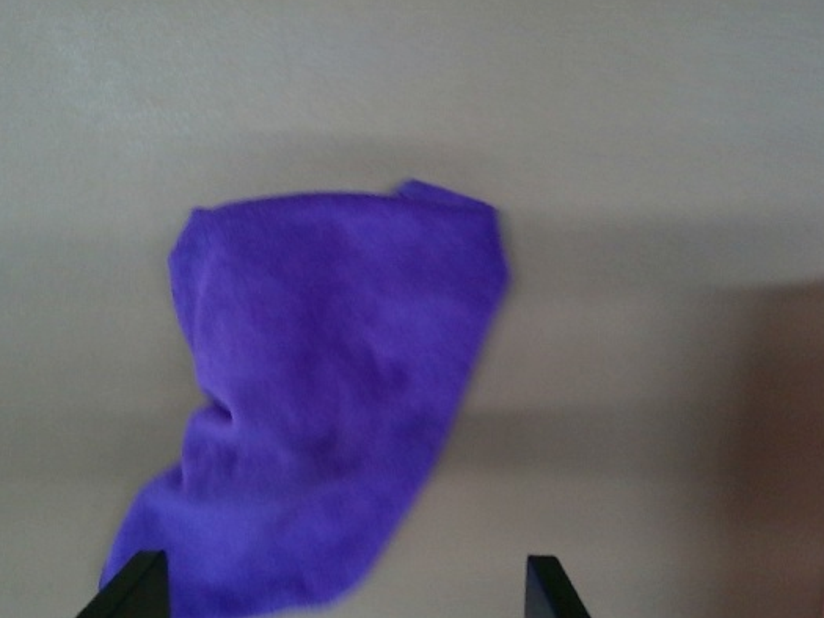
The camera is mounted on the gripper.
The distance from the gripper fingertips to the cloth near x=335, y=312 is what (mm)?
About 110 mm

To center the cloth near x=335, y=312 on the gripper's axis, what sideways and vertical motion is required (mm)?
Left: 12 mm; up: 63 mm

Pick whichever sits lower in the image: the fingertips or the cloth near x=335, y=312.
The fingertips

